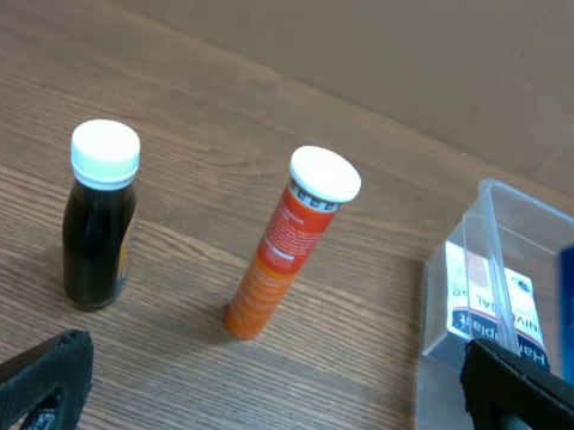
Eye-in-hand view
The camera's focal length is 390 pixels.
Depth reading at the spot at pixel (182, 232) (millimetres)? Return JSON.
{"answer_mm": 298}
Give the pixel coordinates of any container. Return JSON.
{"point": [514, 215]}
